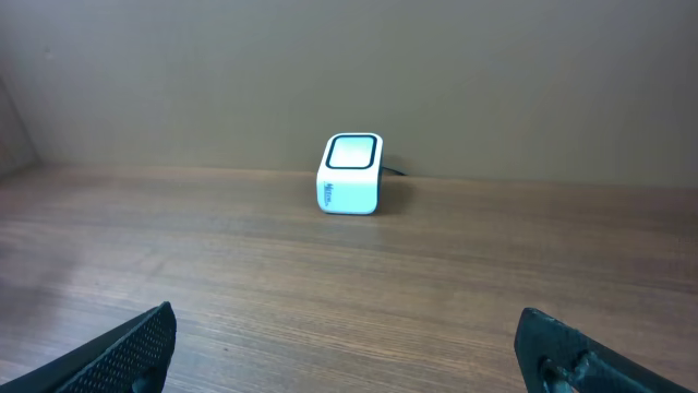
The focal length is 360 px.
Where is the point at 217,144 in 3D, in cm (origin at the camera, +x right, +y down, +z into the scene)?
(-26.2, -10.4, 72.3)

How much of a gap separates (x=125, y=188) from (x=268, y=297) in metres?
0.477

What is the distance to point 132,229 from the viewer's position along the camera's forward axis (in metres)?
0.532

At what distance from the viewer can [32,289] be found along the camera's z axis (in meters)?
0.416

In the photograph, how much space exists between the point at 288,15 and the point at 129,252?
1.409 ft

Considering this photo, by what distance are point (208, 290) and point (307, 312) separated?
121 millimetres

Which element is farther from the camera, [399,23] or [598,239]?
[399,23]

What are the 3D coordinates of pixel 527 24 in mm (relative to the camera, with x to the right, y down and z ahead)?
(252, -237, 487)

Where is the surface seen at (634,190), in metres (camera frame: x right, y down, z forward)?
(0.437, -0.007, 0.531)

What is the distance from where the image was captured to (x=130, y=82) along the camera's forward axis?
71.3cm

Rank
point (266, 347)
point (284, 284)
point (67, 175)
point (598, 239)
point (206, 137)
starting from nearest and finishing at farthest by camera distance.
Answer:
point (266, 347), point (284, 284), point (598, 239), point (206, 137), point (67, 175)

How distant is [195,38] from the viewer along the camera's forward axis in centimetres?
63.2

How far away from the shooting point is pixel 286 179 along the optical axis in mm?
663

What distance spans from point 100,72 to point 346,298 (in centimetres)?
71.6

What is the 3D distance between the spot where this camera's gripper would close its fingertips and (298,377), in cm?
22.6

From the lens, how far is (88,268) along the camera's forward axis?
0.450 meters

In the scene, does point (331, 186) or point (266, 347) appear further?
point (331, 186)

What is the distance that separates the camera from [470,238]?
0.448 meters

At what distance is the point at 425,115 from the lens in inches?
22.95

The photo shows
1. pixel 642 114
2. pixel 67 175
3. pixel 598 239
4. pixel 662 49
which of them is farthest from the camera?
pixel 67 175

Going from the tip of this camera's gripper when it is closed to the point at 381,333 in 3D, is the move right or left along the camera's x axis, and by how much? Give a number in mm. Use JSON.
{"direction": "right", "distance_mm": 32}

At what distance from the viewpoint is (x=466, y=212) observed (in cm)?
50.8

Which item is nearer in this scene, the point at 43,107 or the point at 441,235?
the point at 441,235

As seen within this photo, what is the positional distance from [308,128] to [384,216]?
9.51 inches

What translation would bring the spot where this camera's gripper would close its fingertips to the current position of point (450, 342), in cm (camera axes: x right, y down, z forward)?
(9.2, 9.3, 21.3)

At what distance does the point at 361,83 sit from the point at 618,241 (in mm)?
421

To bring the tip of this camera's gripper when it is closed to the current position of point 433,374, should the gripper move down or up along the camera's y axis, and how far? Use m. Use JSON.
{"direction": "down", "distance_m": 0.108}
